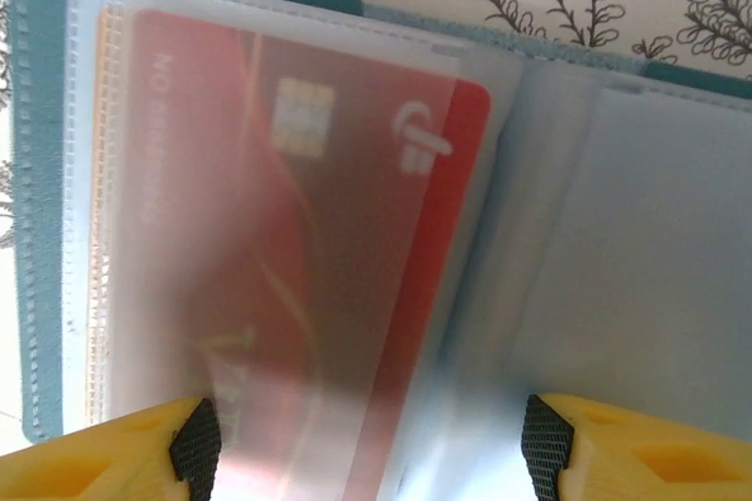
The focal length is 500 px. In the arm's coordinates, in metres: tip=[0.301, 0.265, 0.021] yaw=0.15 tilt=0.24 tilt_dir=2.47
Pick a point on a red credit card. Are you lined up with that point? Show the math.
Red credit card: at (338, 256)
Spot straight below the gripper: (373, 419)
Error right in the image ≈ -0.005 m
Error up in the image ≈ 0.032 m
Image right, in the arm's axes = (cos(yaw), sin(yaw)) = (cos(0.15), sin(0.15)) = (0.989, 0.149)
Image up, in the arm's axes = (-sin(yaw), cos(yaw)) = (-0.149, 0.989)
Move = error right · image right + error up · image up = -0.005 · (0.989, 0.149) + 0.032 · (-0.149, 0.989) = (-0.010, 0.031) m
New position = tip + move = (0.301, 0.265) + (-0.010, 0.031) = (0.291, 0.296) m
Length of the move = √((-0.010)² + 0.031²) = 0.033 m
Lined up (within 0.02 m)? 0.033 ≥ 0.02, so no
